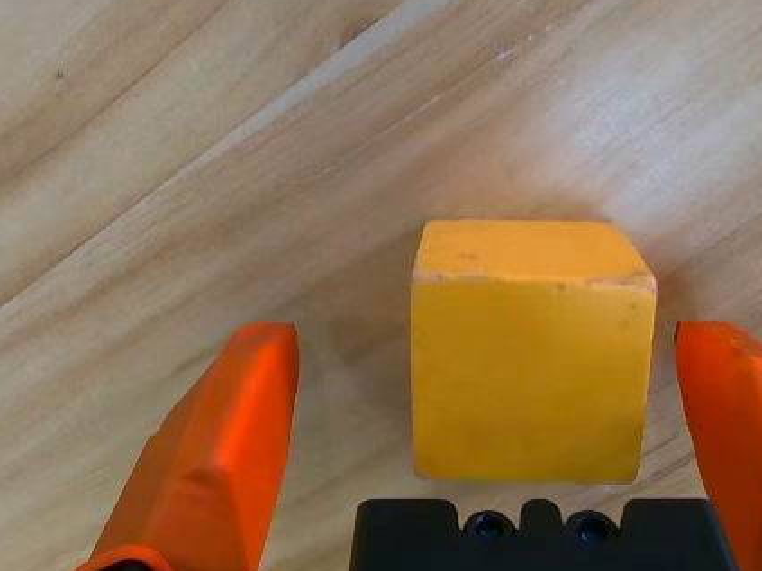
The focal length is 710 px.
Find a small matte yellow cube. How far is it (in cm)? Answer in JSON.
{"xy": [530, 352], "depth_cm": 11.6}
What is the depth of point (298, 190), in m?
0.149
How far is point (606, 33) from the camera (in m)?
0.137
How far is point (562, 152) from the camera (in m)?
0.145
